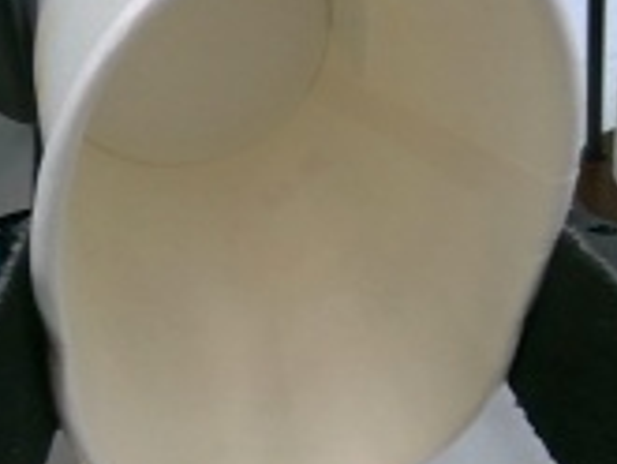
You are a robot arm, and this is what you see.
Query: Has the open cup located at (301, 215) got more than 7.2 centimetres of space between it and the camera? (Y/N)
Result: Y
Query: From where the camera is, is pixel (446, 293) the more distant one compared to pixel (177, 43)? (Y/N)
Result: N
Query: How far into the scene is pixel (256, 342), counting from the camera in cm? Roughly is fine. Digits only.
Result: 12
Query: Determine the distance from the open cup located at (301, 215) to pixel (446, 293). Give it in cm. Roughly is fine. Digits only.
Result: 4
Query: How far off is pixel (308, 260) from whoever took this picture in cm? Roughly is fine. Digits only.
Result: 14
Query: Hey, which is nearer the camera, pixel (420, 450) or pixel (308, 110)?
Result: pixel (420, 450)
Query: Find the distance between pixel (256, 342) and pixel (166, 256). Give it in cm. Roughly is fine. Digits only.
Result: 2
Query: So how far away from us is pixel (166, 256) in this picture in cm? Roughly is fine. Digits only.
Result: 13
